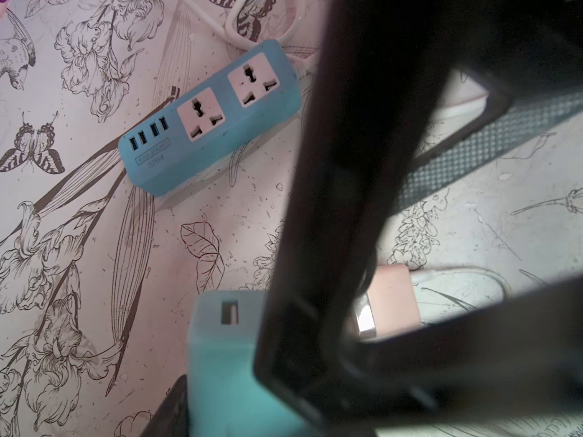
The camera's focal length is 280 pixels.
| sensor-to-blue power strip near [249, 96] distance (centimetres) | 22.4 |
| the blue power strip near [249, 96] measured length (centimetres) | 15.7 |
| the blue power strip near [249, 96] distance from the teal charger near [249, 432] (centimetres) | 21.3 |
